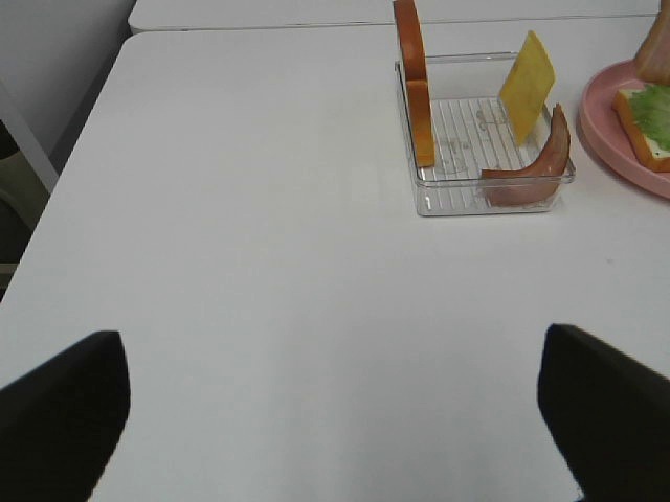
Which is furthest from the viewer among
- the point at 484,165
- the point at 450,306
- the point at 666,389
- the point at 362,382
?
the point at 484,165

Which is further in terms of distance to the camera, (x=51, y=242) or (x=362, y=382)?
(x=51, y=242)

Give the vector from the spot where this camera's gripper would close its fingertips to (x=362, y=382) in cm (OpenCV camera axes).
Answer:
(2.1, 7.9, 25.1)

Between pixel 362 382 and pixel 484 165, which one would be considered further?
pixel 484 165

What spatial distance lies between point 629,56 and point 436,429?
525 millimetres

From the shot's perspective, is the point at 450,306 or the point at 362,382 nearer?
the point at 362,382

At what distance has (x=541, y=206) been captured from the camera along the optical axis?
47.0 cm

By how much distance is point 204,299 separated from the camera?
0.421 m

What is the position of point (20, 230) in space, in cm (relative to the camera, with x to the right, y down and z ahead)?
(-44.7, 0.4, 74.6)

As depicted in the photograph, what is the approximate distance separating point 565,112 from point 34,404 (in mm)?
585

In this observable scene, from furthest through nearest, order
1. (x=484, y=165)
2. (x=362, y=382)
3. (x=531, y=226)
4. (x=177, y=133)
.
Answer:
(x=177, y=133)
(x=484, y=165)
(x=531, y=226)
(x=362, y=382)

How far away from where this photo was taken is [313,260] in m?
0.444

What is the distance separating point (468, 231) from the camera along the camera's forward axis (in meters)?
0.459

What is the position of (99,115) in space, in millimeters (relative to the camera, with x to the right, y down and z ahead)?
(-261, -126, 583)

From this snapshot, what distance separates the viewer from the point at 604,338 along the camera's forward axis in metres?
0.389

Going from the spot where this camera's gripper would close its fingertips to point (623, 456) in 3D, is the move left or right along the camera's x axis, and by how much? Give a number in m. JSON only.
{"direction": "right", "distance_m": 0.051}

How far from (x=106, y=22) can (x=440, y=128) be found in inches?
19.53

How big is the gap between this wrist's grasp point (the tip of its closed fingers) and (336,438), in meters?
0.251

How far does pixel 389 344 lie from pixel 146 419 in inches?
7.09

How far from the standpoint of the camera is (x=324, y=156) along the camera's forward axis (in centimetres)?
53.0

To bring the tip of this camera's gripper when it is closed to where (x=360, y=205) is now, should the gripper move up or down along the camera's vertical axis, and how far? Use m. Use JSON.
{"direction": "up", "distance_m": 0.053}

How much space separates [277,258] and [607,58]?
0.478m

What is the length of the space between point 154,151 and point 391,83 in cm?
27.8

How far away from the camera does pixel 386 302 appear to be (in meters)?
0.414

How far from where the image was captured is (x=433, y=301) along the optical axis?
1.355ft

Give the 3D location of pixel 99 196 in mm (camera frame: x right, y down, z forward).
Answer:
(-225, -31, 501)

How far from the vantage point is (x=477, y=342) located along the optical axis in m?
0.389
